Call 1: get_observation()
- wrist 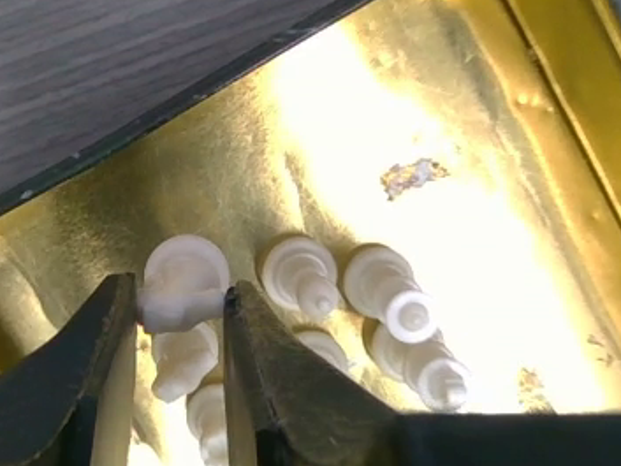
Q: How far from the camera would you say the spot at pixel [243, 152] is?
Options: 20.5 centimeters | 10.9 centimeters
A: 20.5 centimeters
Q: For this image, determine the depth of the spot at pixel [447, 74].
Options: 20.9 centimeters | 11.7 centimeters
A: 20.9 centimeters
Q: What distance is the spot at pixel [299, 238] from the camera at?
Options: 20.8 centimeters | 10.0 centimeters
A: 20.8 centimeters
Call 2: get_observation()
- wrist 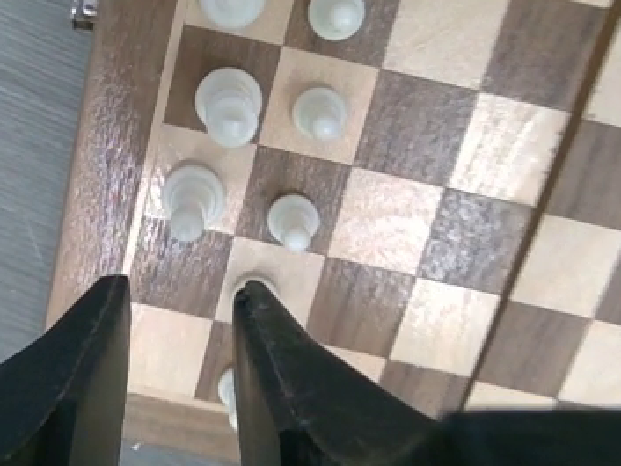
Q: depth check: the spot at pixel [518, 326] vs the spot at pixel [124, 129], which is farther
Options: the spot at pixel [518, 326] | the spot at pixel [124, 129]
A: the spot at pixel [518, 326]
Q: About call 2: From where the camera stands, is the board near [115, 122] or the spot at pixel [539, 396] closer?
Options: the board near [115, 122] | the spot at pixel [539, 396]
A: the board near [115, 122]
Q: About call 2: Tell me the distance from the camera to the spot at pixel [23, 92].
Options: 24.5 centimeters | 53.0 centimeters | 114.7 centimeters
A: 24.5 centimeters
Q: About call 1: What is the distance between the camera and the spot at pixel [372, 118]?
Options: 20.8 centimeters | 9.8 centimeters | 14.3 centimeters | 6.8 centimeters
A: 20.8 centimeters
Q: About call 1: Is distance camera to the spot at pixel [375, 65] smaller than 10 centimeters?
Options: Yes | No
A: No
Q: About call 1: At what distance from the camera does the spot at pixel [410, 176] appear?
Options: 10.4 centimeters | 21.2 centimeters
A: 21.2 centimeters
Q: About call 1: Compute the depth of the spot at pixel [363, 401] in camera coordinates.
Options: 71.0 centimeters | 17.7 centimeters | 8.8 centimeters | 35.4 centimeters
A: 8.8 centimeters
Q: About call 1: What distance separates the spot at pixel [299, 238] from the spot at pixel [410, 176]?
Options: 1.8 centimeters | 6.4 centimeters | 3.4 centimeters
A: 3.4 centimeters
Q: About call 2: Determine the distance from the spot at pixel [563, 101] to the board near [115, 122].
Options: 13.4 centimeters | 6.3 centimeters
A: 13.4 centimeters
